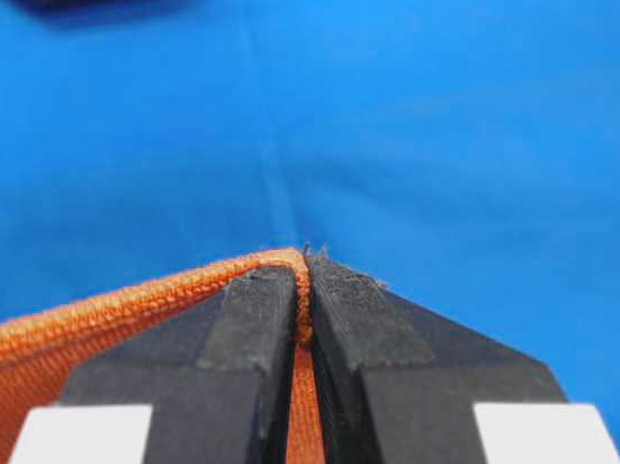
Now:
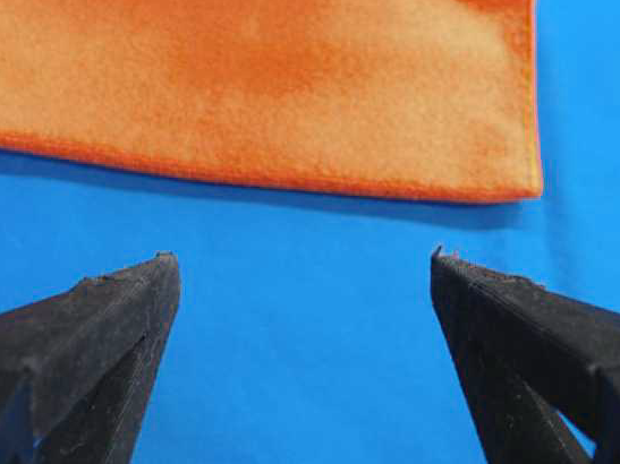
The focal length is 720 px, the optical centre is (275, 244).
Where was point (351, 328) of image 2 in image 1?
out of view
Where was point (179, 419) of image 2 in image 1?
out of view
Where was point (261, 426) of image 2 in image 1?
out of view
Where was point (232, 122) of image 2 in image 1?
out of view
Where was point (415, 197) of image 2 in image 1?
out of view
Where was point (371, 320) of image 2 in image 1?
out of view
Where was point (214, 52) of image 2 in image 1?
out of view
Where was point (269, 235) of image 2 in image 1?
out of view
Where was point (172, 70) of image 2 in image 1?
out of view
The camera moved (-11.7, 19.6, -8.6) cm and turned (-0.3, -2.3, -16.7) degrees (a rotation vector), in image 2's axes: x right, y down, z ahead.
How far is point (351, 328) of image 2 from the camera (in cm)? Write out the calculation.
Same point in image 1: out of view, so can't triangulate
Depth ≈ 31.5 cm
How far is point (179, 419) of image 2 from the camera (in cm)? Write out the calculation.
Same point in image 1: out of view, so can't triangulate
Depth ≈ 29.9 cm
